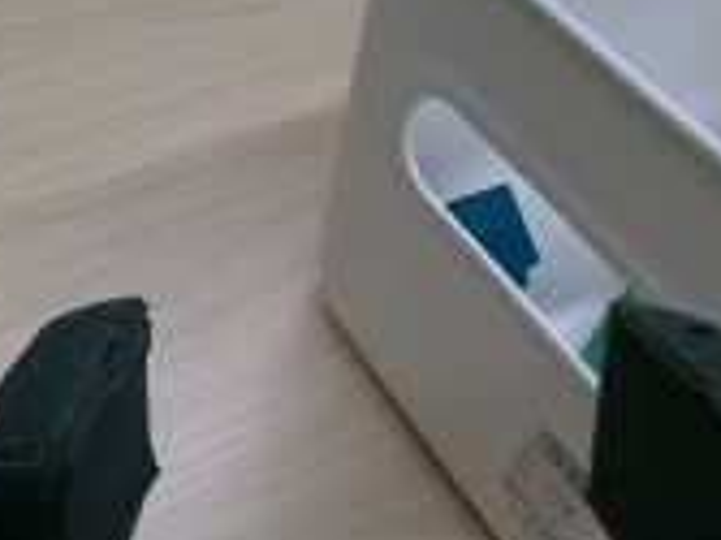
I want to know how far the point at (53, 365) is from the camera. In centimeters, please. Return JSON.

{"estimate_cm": 8.6}

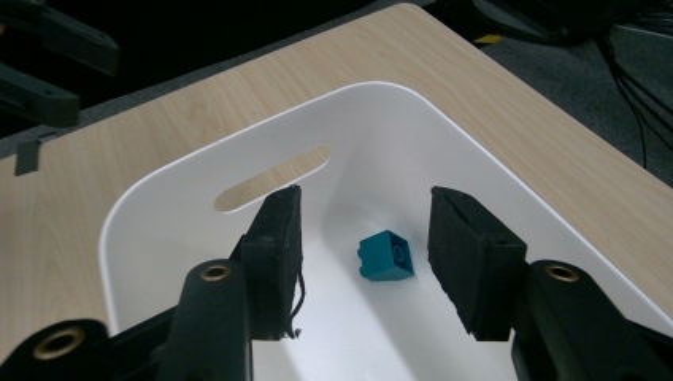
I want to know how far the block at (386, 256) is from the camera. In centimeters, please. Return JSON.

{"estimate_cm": 26.7}

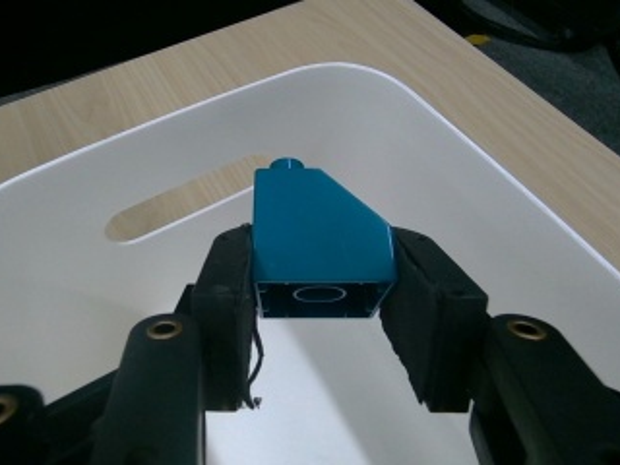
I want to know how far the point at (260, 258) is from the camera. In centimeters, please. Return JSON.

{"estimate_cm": 9.0}

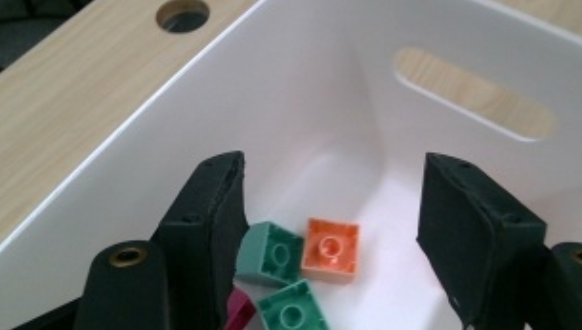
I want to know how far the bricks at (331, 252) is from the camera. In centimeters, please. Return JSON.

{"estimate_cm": 24.7}

